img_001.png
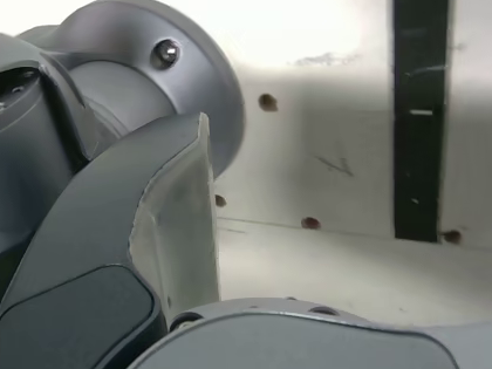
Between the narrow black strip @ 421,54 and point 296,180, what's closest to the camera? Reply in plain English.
The narrow black strip @ 421,54 is closest.

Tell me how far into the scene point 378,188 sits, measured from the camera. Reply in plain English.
21.3 cm.

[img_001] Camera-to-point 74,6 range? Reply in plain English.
Its depth is about 20.6 cm.

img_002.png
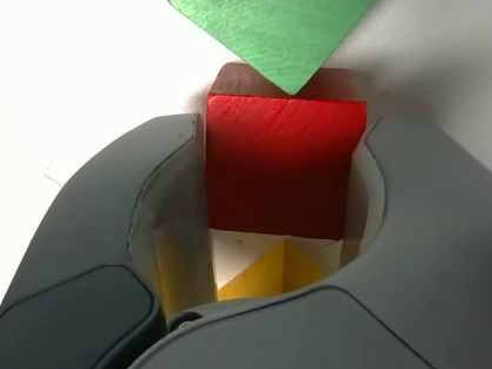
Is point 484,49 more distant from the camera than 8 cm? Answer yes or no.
Yes

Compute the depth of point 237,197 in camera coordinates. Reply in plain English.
I'd estimate 12.3 cm.

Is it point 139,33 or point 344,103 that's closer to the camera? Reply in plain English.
Looks like point 344,103.

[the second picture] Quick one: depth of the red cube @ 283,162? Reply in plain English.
It's about 11.8 cm away.

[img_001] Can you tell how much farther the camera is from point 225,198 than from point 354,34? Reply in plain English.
Close to 7.4 cm.

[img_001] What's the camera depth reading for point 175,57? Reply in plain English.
Approximately 18.8 cm.

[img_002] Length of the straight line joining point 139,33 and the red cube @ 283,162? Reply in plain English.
It's about 7.1 cm.

